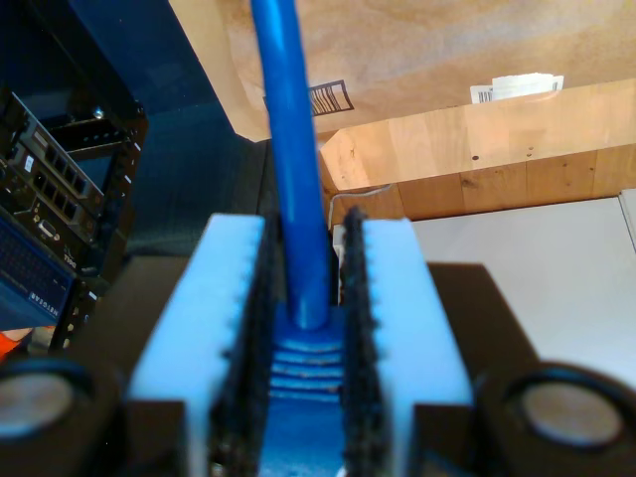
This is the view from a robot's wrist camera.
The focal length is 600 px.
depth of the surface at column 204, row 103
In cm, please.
63.8
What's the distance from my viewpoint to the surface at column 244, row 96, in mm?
574
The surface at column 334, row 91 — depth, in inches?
21.9
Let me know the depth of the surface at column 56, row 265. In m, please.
0.488
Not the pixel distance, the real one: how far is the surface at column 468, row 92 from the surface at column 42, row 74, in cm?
39.9
